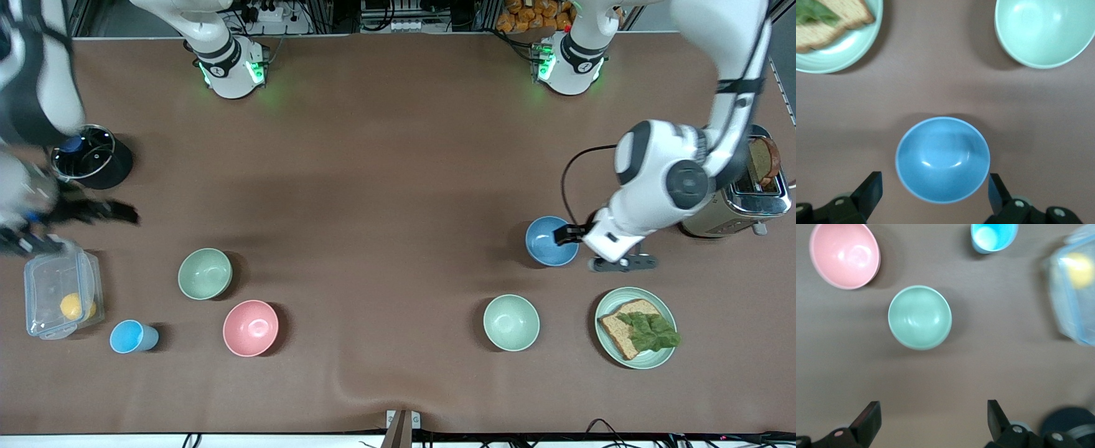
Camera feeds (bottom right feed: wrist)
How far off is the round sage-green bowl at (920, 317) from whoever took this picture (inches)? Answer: Somewhere near 16.6 in.
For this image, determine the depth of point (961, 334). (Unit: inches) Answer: Depth: 17.3 in.
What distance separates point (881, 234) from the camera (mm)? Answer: I'd estimate 389 mm.
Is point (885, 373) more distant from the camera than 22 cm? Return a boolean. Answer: True
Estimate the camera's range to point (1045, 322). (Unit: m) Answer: About 0.424 m.
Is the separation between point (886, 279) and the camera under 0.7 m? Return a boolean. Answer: True
